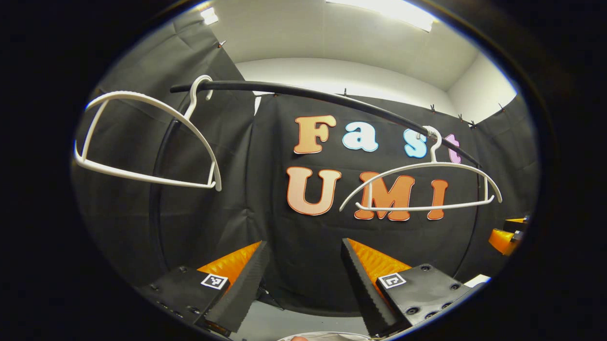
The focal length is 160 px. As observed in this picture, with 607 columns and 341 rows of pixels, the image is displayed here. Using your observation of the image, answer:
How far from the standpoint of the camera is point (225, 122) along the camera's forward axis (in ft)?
2.650

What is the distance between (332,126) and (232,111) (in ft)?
2.243

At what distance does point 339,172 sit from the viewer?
3.072ft

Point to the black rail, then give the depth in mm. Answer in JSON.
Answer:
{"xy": [324, 97], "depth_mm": 226}

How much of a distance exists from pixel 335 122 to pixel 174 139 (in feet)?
3.200

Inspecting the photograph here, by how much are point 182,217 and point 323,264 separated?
836 mm

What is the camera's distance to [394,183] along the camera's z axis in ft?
2.737

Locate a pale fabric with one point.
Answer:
[329, 338]

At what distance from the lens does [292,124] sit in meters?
1.095

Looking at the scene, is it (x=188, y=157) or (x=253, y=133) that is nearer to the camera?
(x=188, y=157)

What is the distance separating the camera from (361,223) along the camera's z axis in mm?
803

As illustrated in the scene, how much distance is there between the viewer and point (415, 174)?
32.30 inches

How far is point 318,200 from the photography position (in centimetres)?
92.0

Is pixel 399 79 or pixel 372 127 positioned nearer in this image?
pixel 372 127

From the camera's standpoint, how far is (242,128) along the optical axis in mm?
989

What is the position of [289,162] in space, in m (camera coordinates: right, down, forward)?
(-0.095, -0.061, 1.035)

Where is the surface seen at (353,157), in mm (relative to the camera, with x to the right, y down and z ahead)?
(318, -93, 939)

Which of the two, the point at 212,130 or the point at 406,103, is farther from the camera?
the point at 406,103

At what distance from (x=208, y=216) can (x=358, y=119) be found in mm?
1179
